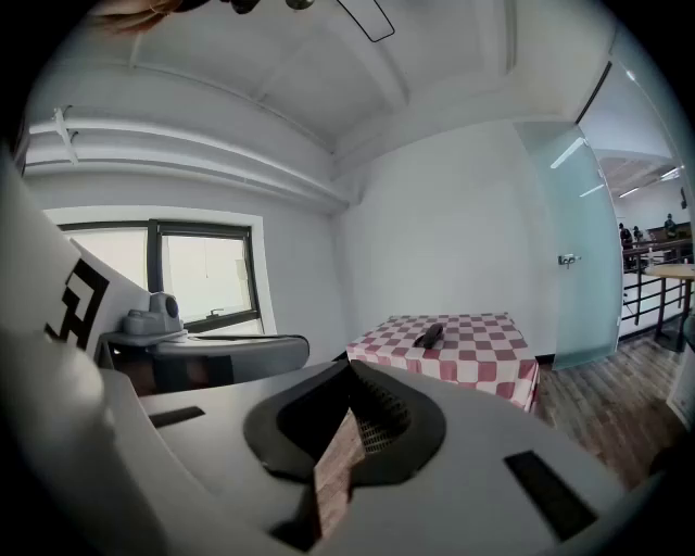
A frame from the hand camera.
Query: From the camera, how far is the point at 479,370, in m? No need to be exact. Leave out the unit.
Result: 0.4
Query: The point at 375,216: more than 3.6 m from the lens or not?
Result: No
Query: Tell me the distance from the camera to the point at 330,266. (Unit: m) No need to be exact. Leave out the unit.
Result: 2.1
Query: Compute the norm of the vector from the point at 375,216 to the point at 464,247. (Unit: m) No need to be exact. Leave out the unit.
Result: 1.0
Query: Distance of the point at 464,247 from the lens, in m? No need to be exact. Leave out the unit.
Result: 1.3
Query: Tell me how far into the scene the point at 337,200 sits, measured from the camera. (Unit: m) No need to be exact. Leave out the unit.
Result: 1.9
